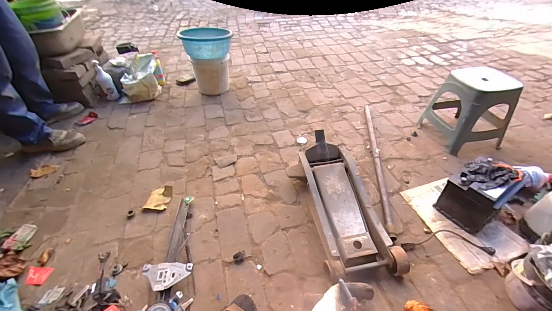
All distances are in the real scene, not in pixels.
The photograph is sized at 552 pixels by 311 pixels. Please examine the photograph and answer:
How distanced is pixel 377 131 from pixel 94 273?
1.385 metres

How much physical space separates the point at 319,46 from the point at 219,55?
3.488ft

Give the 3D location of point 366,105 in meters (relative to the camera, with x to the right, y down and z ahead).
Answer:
(0.542, -0.299, 1.549)

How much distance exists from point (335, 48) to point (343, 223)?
177.5 centimetres

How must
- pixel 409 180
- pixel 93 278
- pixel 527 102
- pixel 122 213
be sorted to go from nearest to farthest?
pixel 93 278, pixel 122 213, pixel 409 180, pixel 527 102

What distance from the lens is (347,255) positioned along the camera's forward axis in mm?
844

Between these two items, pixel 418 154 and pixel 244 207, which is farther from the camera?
pixel 418 154

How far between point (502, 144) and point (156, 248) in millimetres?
1629

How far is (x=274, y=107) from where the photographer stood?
5.360ft

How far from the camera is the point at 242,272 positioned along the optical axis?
883 millimetres

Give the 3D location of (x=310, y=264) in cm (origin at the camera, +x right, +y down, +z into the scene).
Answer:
(11.9, 38.0, 90.2)

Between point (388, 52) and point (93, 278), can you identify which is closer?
point (93, 278)

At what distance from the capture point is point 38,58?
1429 millimetres

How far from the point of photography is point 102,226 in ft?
3.327

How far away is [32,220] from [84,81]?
3.399 ft

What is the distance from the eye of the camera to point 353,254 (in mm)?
849

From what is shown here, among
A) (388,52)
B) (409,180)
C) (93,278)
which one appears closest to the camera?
(93,278)

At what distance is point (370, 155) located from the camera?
1.268m

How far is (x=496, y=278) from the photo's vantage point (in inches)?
33.12

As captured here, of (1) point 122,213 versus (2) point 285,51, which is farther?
(2) point 285,51

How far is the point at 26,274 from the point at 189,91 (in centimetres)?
130.0

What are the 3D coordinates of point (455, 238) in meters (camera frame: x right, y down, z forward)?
(0.655, 0.304, 0.943)

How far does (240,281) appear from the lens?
0.859 meters
